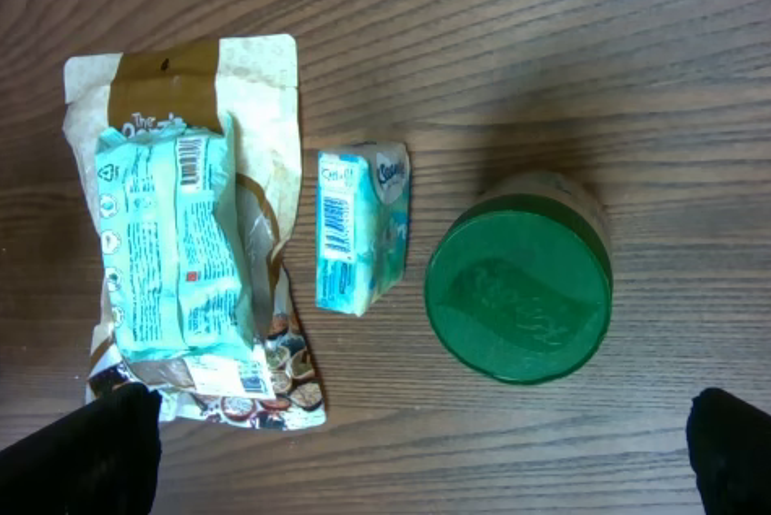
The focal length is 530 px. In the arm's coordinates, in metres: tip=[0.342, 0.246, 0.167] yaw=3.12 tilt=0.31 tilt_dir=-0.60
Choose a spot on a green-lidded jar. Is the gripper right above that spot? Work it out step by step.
Green-lidded jar: at (518, 270)
Going straight down, the gripper lands at: (506, 256)
Gap right in the picture ~ 0.004 m
Gap up in the picture ~ -0.004 m
Picture right, in the arm's axes = (cos(yaw), sin(yaw)) = (cos(3.12), sin(3.12)) = (-1.000, 0.022)
Picture up, in the arm's axes = (-sin(yaw), cos(yaw)) = (-0.022, -1.000)
Move = gap right * picture right + gap up * picture up = 0.004 * (-1.000, 0.022) + (-0.004) * (-0.022, -1.000) = (-0.004, 0.004) m
Goal = tip + move = (0.342, 0.246) + (-0.004, 0.004) = (0.338, 0.250) m
Distance to move = sqrt((-0.004)**2 + 0.004**2) = 0.006 m
Lined up (within 0.02 m)? 0.006 < 0.02, so yes
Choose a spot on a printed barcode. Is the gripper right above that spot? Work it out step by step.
Printed barcode: at (190, 143)
Going straight down, the gripper lands at: (506, 256)
Gap right in the picture ~ -0.170 m
Gap up in the picture ~ 0.026 m
Picture right, in the arm's axes = (cos(yaw), sin(yaw)) = (cos(3.12), sin(3.12)) = (-1.000, 0.022)
Picture up, in the arm's axes = (-sin(yaw), cos(yaw)) = (-0.022, -1.000)
Move = gap right * picture right + gap up * picture up = -0.170 * (-1.000, 0.022) + 0.026 * (-0.022, -1.000) = (0.169, -0.030) m
Goal = tip + move = (0.342, 0.246) + (0.169, -0.030) = (0.511, 0.216) m
Distance to move = sqrt(0.169**2 + (-0.030)**2) = 0.172 m
Lined up (within 0.02 m)? 0.172 >= 0.02, so no
